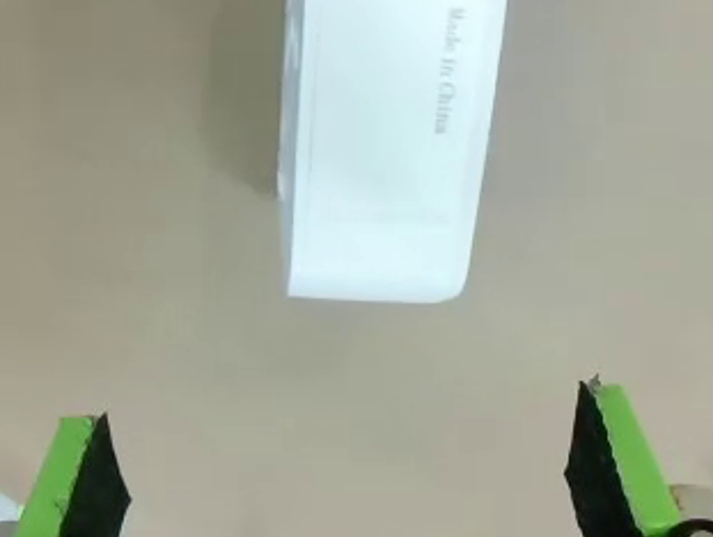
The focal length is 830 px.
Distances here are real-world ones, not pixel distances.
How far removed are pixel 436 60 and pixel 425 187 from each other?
0.033m

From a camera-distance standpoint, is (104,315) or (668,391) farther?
(668,391)

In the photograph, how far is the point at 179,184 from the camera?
0.272m

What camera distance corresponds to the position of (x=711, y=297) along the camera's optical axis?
12.92 inches

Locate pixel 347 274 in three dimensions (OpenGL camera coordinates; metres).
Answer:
(-0.002, -0.002, -0.217)

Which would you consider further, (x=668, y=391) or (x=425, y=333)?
(x=668, y=391)

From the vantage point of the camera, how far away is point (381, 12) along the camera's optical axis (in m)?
0.182

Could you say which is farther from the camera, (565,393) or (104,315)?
(565,393)

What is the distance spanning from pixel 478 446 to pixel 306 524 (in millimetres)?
83

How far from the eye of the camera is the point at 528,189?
29.1 centimetres

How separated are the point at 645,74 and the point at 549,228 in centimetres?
6.6

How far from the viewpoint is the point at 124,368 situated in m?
0.305

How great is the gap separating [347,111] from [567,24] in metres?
0.108

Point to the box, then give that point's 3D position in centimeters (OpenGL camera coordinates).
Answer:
(390, 33), at (0.8, 5.3, -18.5)

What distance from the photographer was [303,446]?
335 millimetres

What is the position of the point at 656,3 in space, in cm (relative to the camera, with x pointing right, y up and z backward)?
(10.4, 8.8, -26.2)

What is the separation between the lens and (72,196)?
10.57 inches

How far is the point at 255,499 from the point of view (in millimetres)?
347
